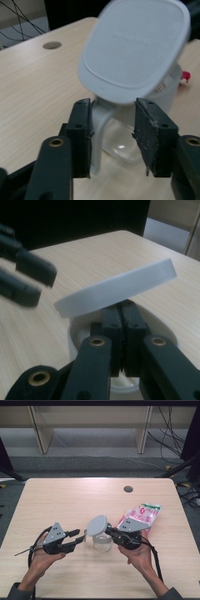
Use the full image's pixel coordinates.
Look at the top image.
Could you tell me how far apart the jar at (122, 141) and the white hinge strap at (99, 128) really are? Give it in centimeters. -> 10.3
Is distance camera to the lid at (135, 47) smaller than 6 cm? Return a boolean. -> False
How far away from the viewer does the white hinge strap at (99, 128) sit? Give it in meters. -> 0.138
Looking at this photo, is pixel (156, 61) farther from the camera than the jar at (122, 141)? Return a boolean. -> False
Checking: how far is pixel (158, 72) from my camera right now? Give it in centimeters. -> 12.5
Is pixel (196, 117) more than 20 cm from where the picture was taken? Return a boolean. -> True
